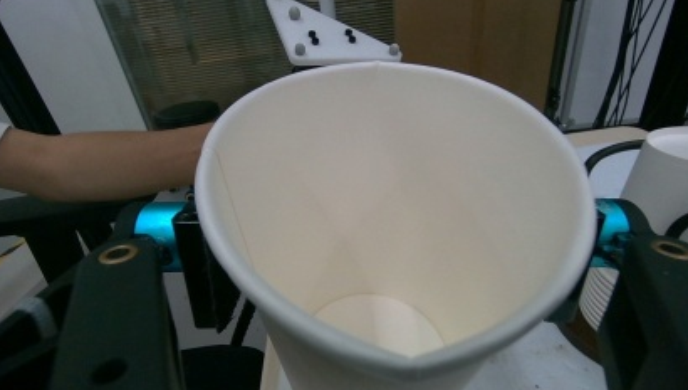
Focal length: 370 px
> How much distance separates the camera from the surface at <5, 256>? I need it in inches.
roughly 57.4 in
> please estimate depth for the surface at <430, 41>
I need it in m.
roughly 1.852 m
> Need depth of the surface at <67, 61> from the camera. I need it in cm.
roughly 226.8 cm
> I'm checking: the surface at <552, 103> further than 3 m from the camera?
no
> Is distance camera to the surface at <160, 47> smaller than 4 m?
yes
